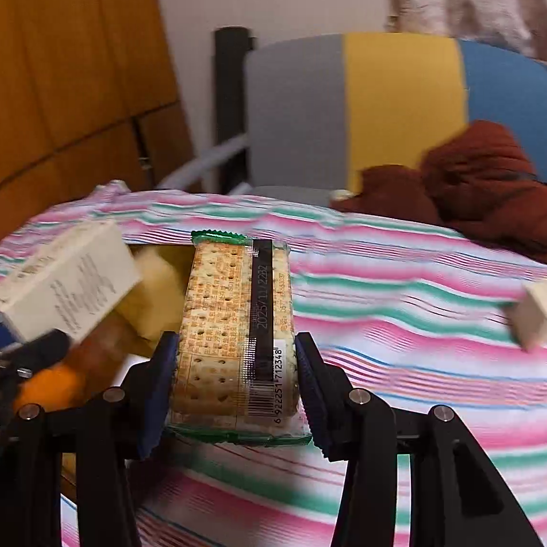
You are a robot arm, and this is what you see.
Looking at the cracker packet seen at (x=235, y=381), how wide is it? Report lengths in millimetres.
45 mm
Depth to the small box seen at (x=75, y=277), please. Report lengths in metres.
Roughly 0.172 m from the viewpoint.
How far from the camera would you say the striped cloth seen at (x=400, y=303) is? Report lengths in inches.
Maybe 10.0 in.
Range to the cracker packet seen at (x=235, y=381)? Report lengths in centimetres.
I'd say 9.9 cm.
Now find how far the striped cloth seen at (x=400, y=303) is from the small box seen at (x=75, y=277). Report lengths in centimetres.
They're about 27.8 cm apart.
